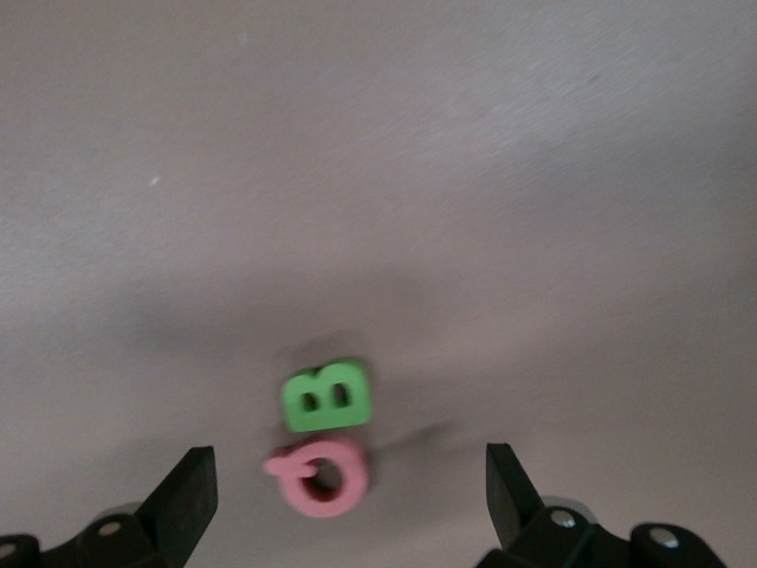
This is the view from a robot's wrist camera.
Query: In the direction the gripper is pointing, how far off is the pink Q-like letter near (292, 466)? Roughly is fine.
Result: around 1 cm
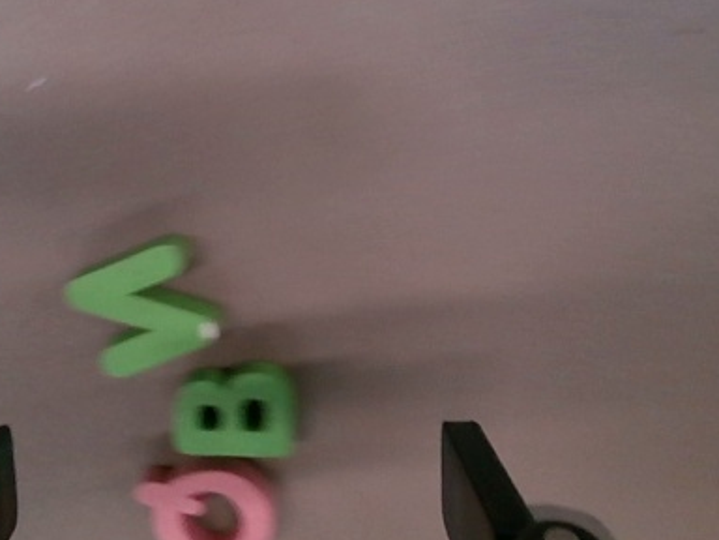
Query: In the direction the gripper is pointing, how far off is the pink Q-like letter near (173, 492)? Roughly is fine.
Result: around 3 cm
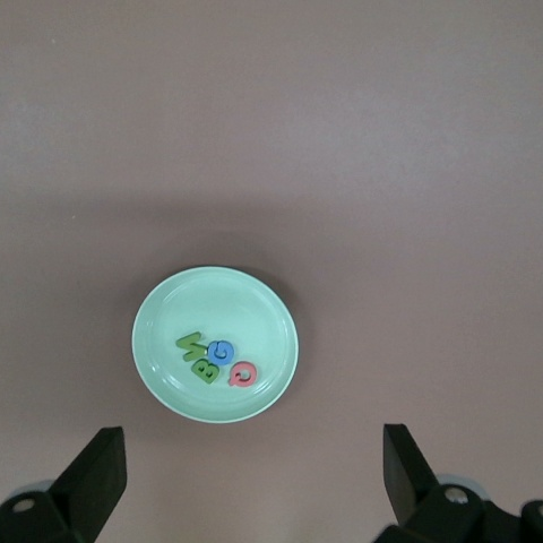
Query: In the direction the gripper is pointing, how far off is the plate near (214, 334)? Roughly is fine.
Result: around 37 cm
